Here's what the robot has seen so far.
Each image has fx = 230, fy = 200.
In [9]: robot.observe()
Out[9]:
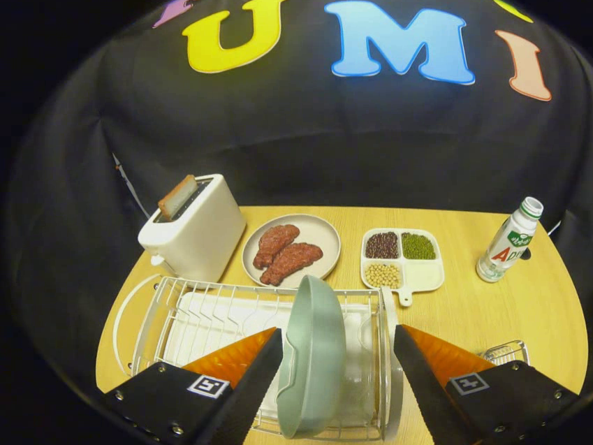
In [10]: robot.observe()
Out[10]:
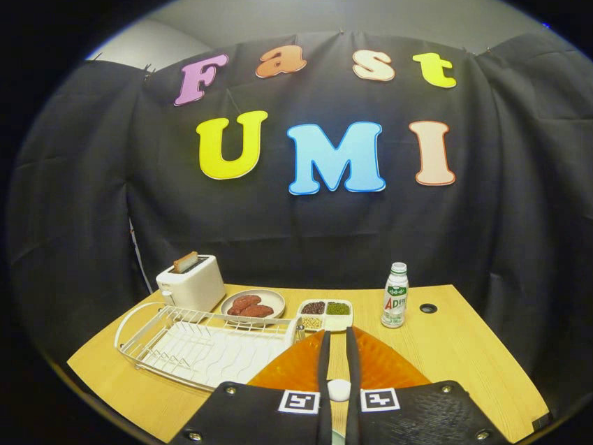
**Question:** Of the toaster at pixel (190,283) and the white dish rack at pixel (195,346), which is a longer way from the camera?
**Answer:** The toaster

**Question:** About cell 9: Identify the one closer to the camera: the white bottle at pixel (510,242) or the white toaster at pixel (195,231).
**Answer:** The white bottle

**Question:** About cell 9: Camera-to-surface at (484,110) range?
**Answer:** 35.4 centimetres

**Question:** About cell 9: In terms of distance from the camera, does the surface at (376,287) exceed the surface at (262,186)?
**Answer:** No

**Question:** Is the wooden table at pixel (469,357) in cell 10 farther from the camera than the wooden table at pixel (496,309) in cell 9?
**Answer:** Yes

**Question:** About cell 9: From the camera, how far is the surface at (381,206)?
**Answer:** 63.9 centimetres

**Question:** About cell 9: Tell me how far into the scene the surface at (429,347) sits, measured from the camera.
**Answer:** 9.1 centimetres

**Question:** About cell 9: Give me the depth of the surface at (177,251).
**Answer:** 34.3 centimetres

